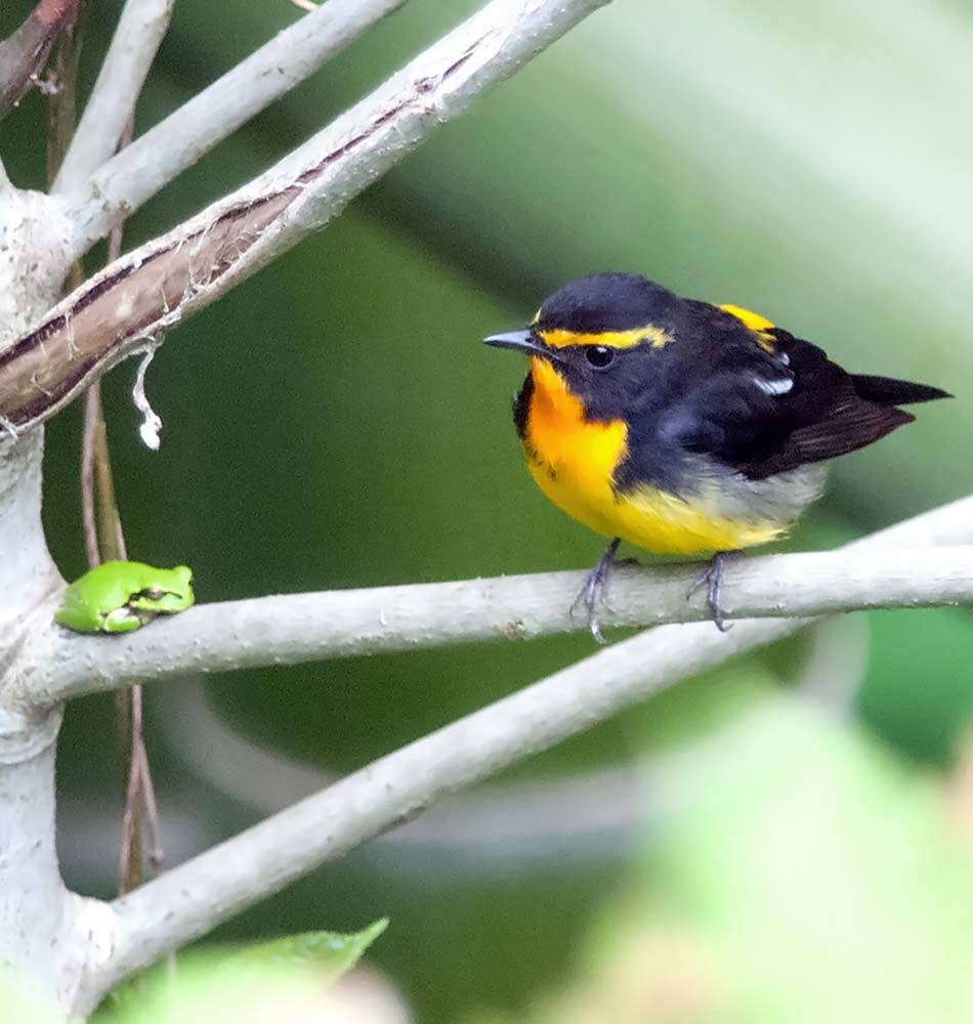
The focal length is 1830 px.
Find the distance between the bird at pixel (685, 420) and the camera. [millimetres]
Around 432mm.

